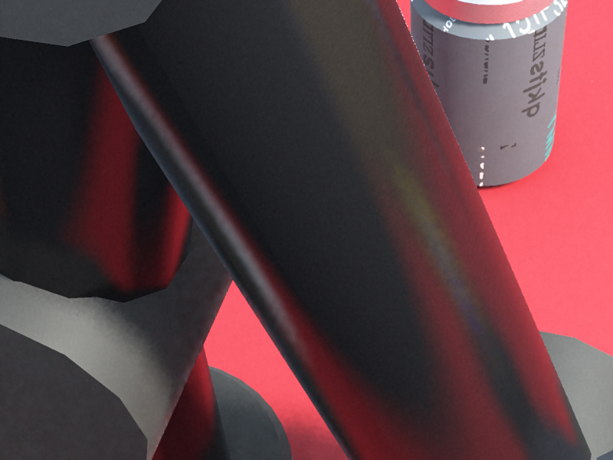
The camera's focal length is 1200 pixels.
**Question:** For my depth test, please say which of point (78, 351) and point (2, 34) is the farther object.
**Answer:** point (78, 351)

**Question:** Distance from point (608, 118) to point (164, 451) (mm)? No need to be exact.
**Answer:** approximately 351 mm

**Question:** Measure point (494, 162) to point (2, 34), straight line. Measure in mm. No need to be exact.
**Answer:** approximately 404 mm

**Question:** Is point (608, 118) further away from the camera than point (341, 233)? Reply YES or NO.
**Answer:** YES

**Question:** Out of point (164, 451) and point (240, 227), which one is the farther away?
**Answer:** point (164, 451)

**Question:** What distance separates point (494, 162) from the camera (mm)? No need to be exact.
**Answer:** approximately 616 mm

**Question:** Give the 3D distance separating point (240, 227) and point (341, 233). Measure in mm. No need to be exact.
**Answer:** approximately 25 mm

